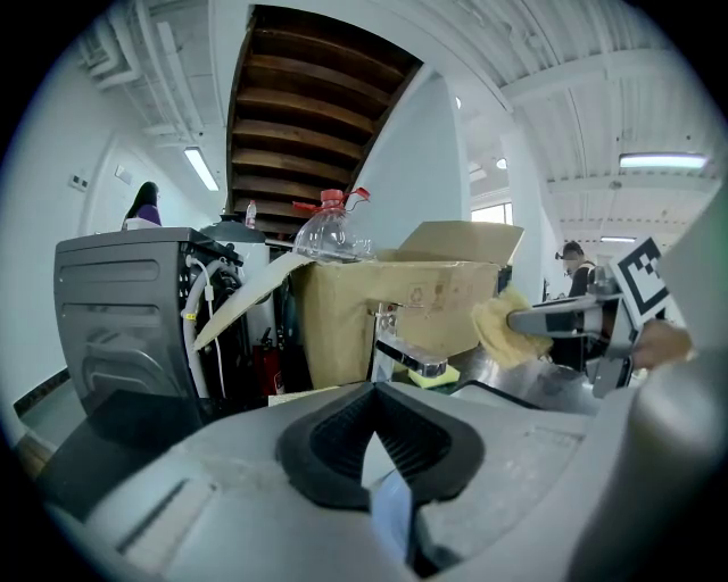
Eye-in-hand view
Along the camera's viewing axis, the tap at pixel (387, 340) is 25.4 cm out.
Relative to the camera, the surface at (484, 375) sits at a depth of 33.9 cm.
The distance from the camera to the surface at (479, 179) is 329.8 cm.
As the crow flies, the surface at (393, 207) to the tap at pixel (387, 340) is 122.6 cm.
